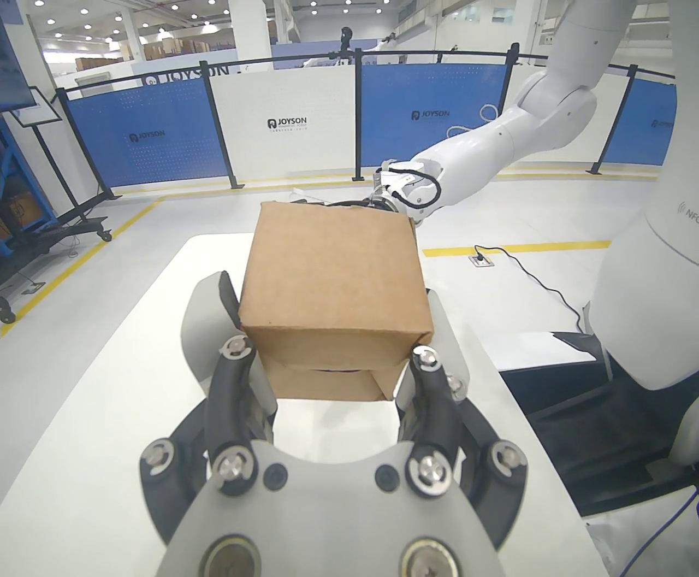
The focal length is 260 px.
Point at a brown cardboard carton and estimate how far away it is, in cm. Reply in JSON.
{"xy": [327, 247], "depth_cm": 11.8}
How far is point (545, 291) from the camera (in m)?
1.405
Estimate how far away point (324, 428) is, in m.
0.304
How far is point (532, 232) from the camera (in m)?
1.933
